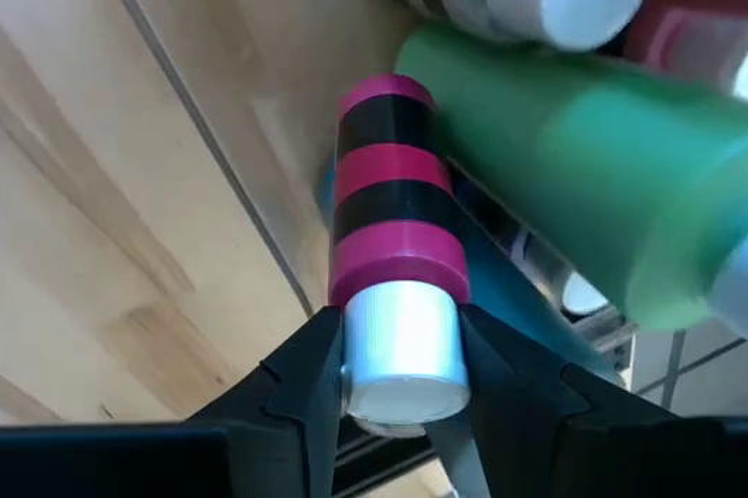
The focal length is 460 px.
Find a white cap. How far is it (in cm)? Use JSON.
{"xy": [406, 372], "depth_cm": 8.7}
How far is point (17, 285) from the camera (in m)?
0.194
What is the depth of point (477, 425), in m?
0.096
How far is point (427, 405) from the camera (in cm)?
9.6
